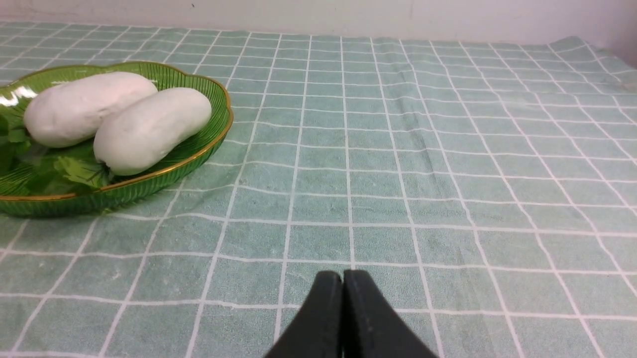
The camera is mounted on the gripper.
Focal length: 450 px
Query: Find the difference in distance from the camera, the green plate at (198,80) versus the spot at (35,204).
A) 17.1 cm
B) 5.2 cm
C) 9.4 cm
D) 31.2 cm
Result: A
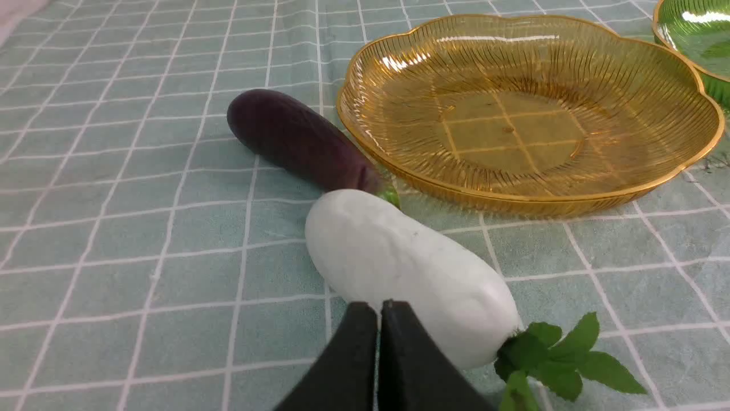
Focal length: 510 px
Query: Find the difference in distance from the camera, the amber plate at (527,108) versus the purple eggplant at (301,140).
A) 8.5 cm
B) 13.6 cm
Result: A
